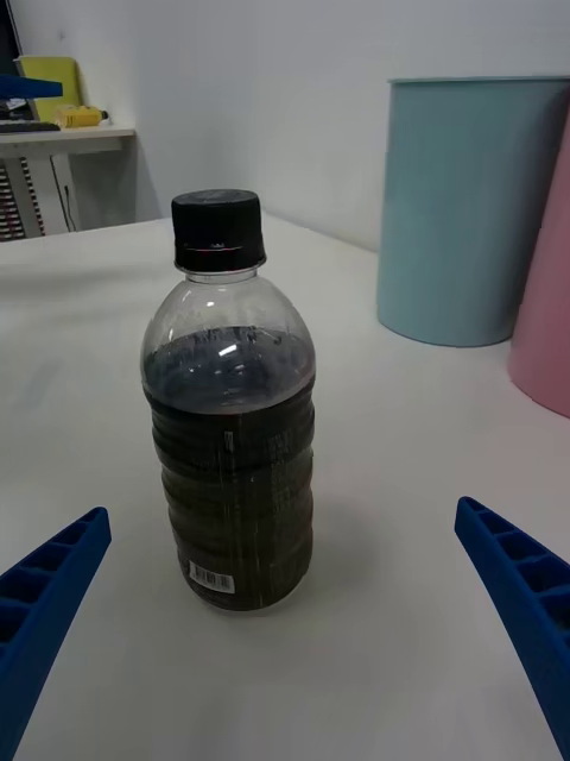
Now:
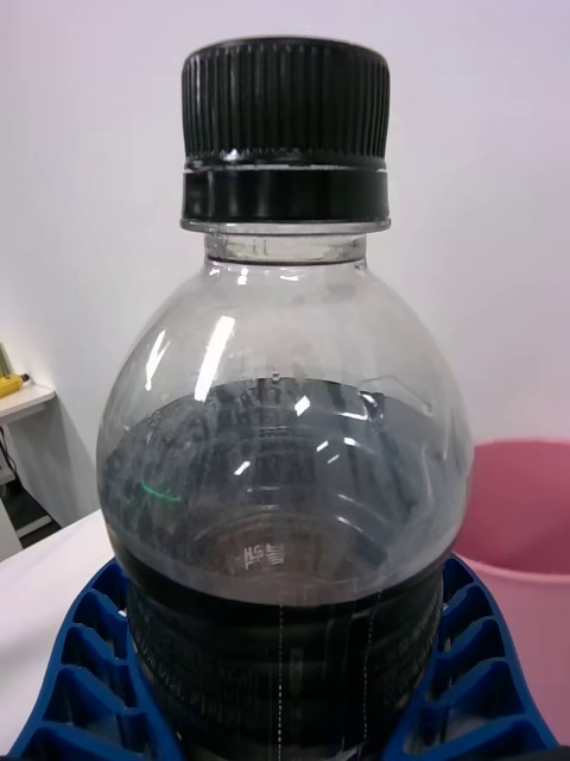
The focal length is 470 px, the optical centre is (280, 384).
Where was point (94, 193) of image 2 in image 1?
out of view
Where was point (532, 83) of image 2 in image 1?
out of view
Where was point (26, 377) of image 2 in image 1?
[105, 115]
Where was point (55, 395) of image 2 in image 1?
[134, 133]
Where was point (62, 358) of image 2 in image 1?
[150, 81]
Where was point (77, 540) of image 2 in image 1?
[152, 230]
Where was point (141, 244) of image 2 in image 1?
out of view
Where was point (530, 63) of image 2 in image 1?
out of view
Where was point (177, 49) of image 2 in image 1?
out of view
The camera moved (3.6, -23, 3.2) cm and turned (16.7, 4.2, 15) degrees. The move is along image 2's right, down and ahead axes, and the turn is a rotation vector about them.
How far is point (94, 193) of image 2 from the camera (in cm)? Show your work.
Same point in image 1: out of view, so can't triangulate
Estimated depth ≈ 84.4 cm
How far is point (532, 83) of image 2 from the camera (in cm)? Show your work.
Same point in image 1: out of view, so can't triangulate
Estimated depth ≈ 31.4 cm
